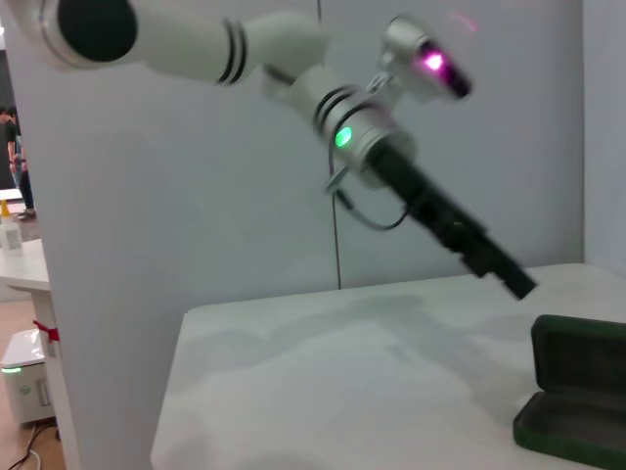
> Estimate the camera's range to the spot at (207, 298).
around 86.5 cm
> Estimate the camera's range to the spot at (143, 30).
around 43.1 cm
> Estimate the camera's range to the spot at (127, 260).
around 82.6 cm
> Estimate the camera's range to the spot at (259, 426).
around 51.2 cm
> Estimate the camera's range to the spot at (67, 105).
around 76.3 cm
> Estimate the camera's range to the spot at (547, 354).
around 51.2 cm
